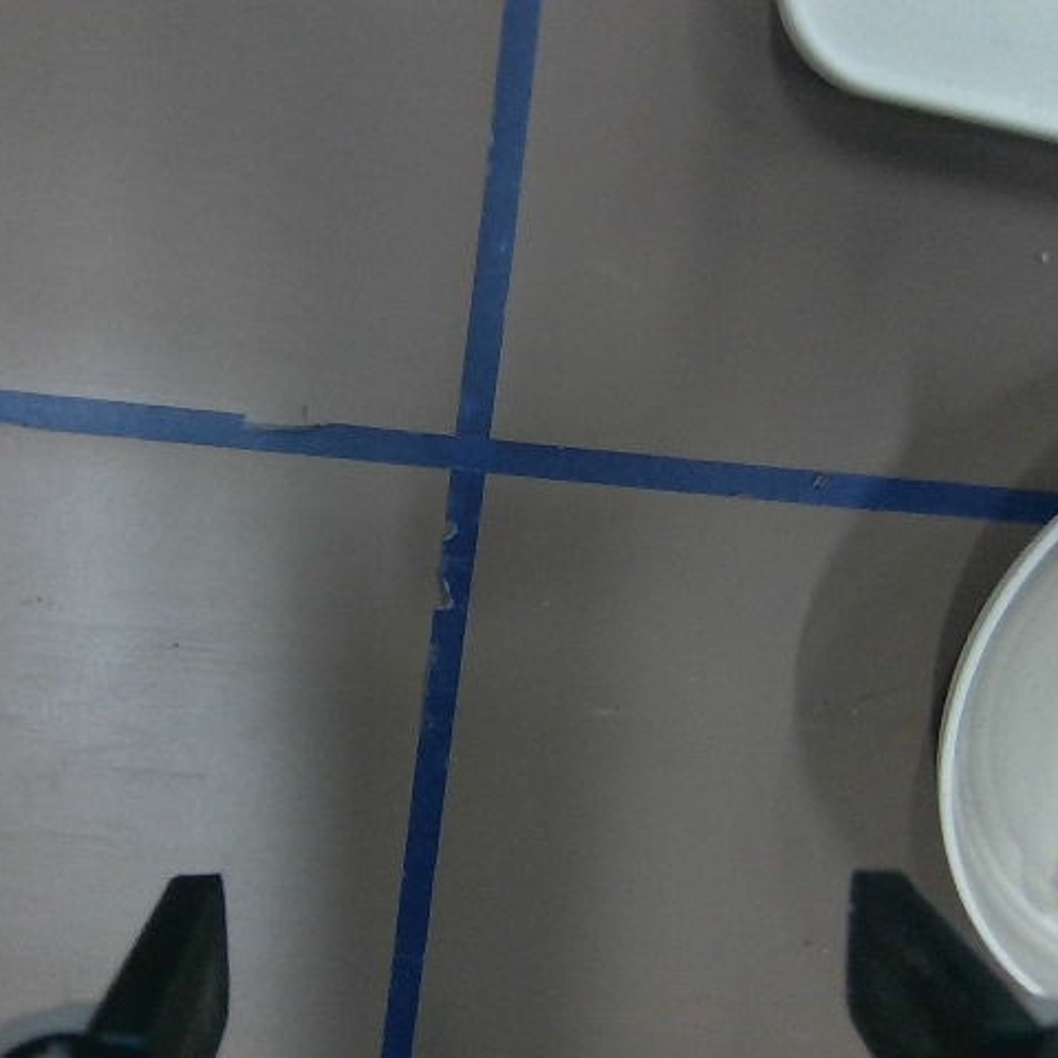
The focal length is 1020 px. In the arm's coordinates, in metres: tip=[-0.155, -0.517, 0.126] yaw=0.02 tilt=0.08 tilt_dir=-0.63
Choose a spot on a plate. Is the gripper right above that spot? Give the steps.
Plate: pixel (1008, 759)
Going straight down, the gripper lands at: (462, 650)
Offset right in the image ≈ 0.163 m
Offset up in the image ≈ -0.037 m
Image right, in the arm's axes = (cos(yaw), sin(yaw)) = (cos(0.02), sin(0.02)) = (1.000, 0.020)
Image up, in the arm's axes = (-sin(yaw), cos(yaw)) = (-0.020, 1.000)
Move = offset right × image right + offset up × image up = 0.163 × (1.000, 0.020) + (-0.037) × (-0.020, 1.000) = (0.164, -0.034) m
Goal = tip + move = (-0.155, -0.517) + (0.164, -0.034) = (0.009, -0.551) m
Distance to move = √(0.164² + (-0.034)²) = 0.167 m
Lined up (within 0.02 m)? 0.167 ≥ 0.02, so no
